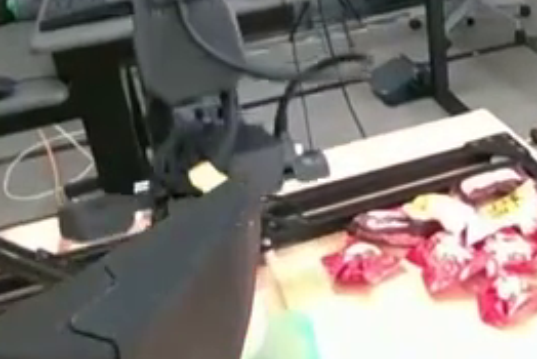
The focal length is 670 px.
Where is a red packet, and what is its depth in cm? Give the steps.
Pixel: (361, 265)
Opposite edges: (332, 278), (383, 252)
Apparent size = √((383 − 332)² + (278 − 252)²) = 57 px
Physical size ≈ 5.7 cm
Distance from the camera = focal length × physical size / apparent size = 670 × 5.7 / 57 = 67.0 cm
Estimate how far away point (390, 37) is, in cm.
361.7
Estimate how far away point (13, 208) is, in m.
2.527
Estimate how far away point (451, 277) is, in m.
0.624
